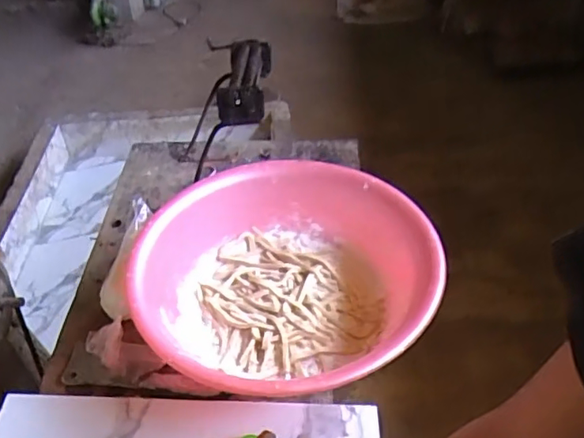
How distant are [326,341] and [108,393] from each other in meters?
0.312

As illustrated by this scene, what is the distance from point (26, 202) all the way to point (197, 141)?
1.323 m

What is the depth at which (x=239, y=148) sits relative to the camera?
3.906 feet

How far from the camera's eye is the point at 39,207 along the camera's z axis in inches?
89.31

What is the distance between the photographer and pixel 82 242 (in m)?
2.264

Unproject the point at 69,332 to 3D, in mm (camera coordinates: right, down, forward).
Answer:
(-348, 178, 837)

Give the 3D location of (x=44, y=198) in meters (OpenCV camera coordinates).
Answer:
(-1.073, -0.092, 2.321)

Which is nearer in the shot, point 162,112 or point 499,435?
point 499,435

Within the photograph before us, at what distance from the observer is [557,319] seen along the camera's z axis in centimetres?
188.8

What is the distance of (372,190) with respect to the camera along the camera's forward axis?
89.9cm

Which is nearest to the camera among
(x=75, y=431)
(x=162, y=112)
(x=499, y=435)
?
(x=499, y=435)

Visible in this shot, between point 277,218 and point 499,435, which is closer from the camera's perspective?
point 499,435

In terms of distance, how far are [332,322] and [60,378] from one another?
40.0cm

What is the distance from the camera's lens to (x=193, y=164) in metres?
1.146

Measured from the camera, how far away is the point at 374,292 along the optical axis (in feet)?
2.815

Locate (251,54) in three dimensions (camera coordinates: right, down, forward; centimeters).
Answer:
(-7.4, -29.0, 100.0)

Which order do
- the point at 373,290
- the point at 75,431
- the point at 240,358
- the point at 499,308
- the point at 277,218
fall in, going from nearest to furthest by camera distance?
1. the point at 75,431
2. the point at 240,358
3. the point at 373,290
4. the point at 277,218
5. the point at 499,308

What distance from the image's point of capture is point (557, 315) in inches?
75.15

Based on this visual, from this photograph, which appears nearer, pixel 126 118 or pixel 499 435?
pixel 499 435

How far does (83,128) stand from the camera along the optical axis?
2.557m

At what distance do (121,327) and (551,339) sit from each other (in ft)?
4.830

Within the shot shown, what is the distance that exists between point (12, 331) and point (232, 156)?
659 mm
